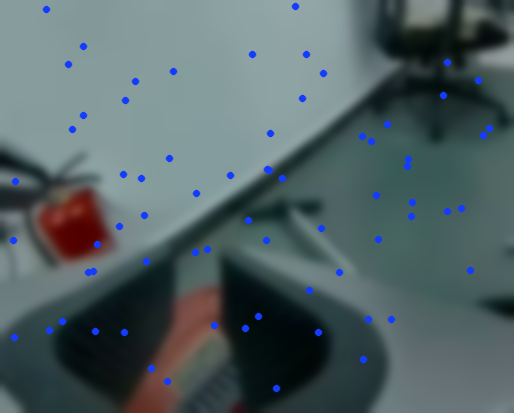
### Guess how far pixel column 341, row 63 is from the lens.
1.190 m

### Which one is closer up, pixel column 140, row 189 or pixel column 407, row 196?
Pixel column 140, row 189

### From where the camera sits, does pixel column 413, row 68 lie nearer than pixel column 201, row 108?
No

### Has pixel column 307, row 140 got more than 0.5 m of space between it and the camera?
Yes

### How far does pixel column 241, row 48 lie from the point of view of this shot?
0.765 m

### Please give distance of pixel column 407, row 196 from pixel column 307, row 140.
0.441 m

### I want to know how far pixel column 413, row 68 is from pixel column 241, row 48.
1.449 m

